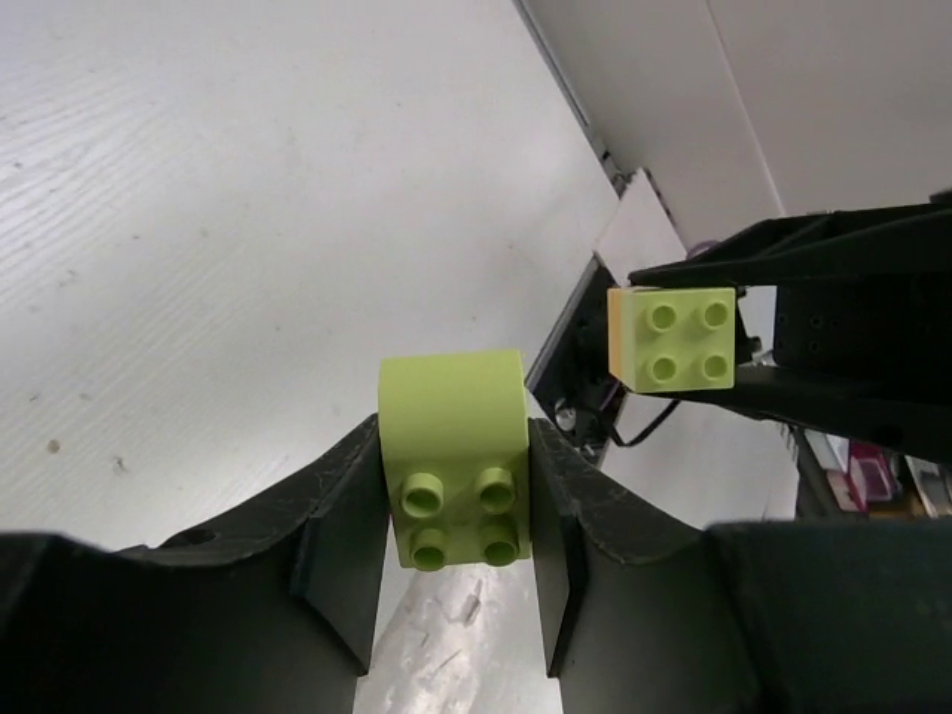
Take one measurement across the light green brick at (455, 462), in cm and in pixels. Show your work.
Actual size ≈ 4.9 cm
Opposite edges: (449, 354), (462, 563)
Size in pixels = √((462 − 449)² + (563 − 354)²) = 209 px
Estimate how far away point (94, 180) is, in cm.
27.7
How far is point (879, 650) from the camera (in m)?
0.03
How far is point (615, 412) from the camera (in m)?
0.59
